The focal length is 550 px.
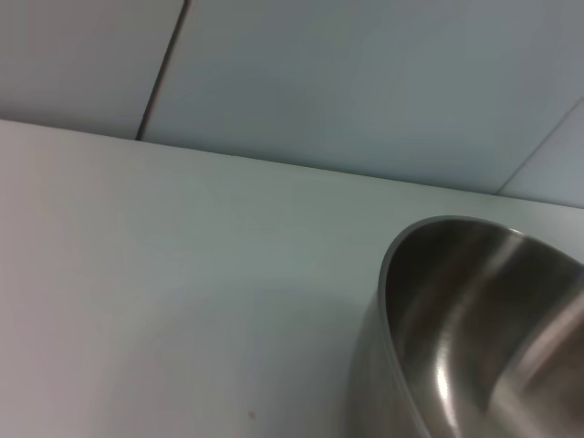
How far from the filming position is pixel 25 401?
0.219 metres

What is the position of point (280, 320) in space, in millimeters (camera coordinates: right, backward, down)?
(-3, -314, 56)

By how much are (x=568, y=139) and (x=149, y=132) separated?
42.6 cm

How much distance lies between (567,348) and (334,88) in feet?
0.772

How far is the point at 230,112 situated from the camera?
404mm

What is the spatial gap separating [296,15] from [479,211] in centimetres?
28.8

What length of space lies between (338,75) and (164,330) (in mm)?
236

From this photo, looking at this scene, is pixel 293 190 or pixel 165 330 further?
pixel 293 190

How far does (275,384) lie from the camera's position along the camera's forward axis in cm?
27.8

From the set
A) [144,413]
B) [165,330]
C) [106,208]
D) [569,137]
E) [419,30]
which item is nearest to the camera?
[144,413]

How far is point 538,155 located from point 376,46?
266mm

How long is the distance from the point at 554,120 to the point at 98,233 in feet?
1.463

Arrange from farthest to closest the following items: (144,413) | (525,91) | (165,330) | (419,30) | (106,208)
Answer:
(525,91) > (419,30) > (106,208) > (165,330) > (144,413)

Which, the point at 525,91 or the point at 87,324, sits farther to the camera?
the point at 525,91

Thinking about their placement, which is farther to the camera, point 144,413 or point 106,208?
point 106,208

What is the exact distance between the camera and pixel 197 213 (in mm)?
351

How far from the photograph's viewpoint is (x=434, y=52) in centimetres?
42.8

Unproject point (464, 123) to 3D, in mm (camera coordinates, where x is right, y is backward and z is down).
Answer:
(160, -501, -87)

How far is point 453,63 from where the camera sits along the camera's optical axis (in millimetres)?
442

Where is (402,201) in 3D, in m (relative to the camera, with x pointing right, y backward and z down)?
(0.104, -0.493, -0.018)

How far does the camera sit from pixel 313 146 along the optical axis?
0.457m

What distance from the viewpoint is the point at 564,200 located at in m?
0.664

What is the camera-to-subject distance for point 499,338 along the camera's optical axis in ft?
1.056
